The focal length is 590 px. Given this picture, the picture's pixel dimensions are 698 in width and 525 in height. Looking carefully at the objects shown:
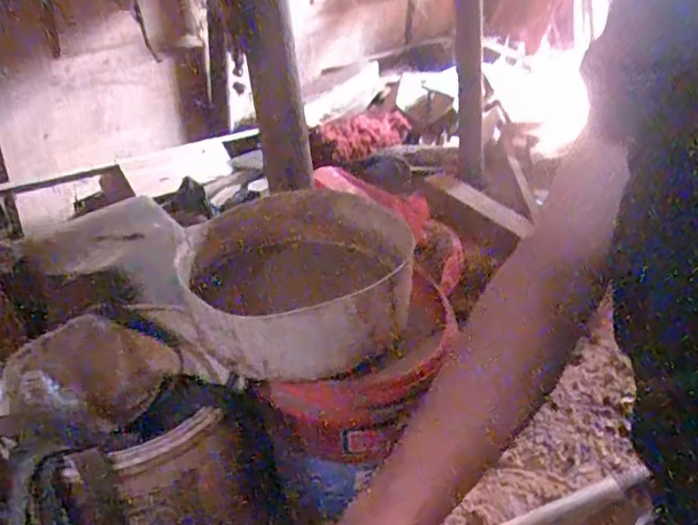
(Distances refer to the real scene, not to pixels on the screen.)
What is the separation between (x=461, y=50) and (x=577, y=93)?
29.2 cm

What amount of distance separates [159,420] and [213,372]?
0.205ft

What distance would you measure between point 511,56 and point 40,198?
0.953m

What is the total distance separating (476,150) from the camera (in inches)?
48.37

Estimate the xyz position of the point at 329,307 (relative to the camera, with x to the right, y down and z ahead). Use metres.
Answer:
(-0.013, 0.030, 0.398)

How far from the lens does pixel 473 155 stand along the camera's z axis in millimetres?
1215

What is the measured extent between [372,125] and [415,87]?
51.0 cm

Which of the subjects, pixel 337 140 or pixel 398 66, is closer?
pixel 337 140

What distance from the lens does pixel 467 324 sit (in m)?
0.449

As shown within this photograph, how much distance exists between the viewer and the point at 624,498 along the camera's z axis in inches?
21.17

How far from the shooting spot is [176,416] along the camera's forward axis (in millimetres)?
516

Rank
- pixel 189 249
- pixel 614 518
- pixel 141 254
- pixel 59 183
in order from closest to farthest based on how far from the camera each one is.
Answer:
pixel 189 249 < pixel 614 518 < pixel 141 254 < pixel 59 183

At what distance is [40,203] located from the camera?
1.016m

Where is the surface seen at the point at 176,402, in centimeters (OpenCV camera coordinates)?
(-15.3, 12.4, 52.1)

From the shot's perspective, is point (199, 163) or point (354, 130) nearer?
point (354, 130)

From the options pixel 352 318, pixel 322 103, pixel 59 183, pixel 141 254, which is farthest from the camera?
pixel 322 103

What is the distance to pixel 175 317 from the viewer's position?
1.747 ft

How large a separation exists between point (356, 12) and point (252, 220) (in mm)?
1808

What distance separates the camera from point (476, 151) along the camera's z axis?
4.032ft

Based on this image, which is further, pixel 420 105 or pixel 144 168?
pixel 420 105

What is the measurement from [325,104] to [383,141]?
2.107 ft

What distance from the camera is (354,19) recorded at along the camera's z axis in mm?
2074

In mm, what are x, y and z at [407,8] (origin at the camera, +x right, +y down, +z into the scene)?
(231, -997, 2310)
